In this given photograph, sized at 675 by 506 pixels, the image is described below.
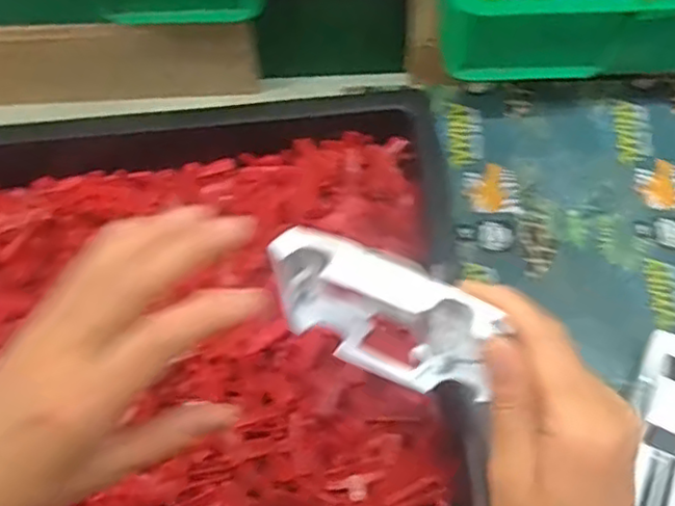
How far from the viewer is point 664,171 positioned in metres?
0.582

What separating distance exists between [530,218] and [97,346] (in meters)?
0.391

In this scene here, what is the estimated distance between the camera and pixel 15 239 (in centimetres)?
51.6

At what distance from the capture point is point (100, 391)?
10.70 inches

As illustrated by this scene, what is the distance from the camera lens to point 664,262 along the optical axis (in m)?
0.548

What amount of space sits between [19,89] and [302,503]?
0.451 metres

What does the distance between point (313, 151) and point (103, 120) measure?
0.161 meters

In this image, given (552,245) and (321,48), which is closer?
(552,245)

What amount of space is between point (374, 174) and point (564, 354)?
0.840 ft

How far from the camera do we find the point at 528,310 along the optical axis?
0.289 meters

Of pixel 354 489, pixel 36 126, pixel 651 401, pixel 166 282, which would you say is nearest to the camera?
pixel 166 282

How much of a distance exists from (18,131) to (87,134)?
51mm

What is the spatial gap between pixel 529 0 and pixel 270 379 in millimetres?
315

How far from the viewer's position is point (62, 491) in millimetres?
294

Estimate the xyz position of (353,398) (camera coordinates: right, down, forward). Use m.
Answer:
(0.010, 0.095, 0.449)

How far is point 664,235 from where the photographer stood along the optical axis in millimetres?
558

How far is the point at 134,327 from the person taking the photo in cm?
27.6

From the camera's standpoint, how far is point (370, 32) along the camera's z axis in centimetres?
76.3

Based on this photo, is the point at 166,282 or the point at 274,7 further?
the point at 274,7

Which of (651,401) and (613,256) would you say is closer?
(651,401)

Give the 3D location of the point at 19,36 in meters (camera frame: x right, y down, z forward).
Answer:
(-0.265, -0.179, 0.584)

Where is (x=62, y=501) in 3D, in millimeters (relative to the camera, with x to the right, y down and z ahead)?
(-119, 108, 298)

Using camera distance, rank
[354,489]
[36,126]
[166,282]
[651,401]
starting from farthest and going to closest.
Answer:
1. [36,126]
2. [651,401]
3. [354,489]
4. [166,282]
